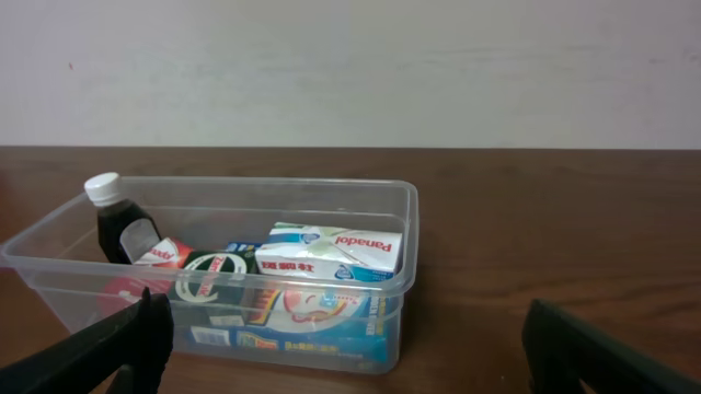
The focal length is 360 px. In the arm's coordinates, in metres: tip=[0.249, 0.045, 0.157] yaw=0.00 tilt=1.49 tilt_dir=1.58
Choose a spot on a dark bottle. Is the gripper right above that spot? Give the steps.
Dark bottle: pixel (111, 226)
Where the gripper would land: below the picture
Error right in the picture ≈ -0.233 m
Error up in the picture ≈ 0.205 m
Picture right, in the arm's axes = (cos(yaw), sin(yaw)) = (cos(0.00), sin(0.00)) = (1.000, 0.000)
Picture up, in the arm's axes = (-sin(yaw), cos(yaw)) = (0.000, 1.000)
Move = error right * picture right + error up * picture up = -0.233 * (1.000, 0.000) + 0.205 * (0.000, 1.000) = (-0.233, 0.205) m
Target = tip + move = (0.249, 0.045) + (-0.233, 0.205) = (0.016, 0.250) m
Distance to move = sqrt((-0.233)^2 + 0.205^2) = 0.310 m
Lined up (within 0.02 m)? 0.310 >= 0.02, so no
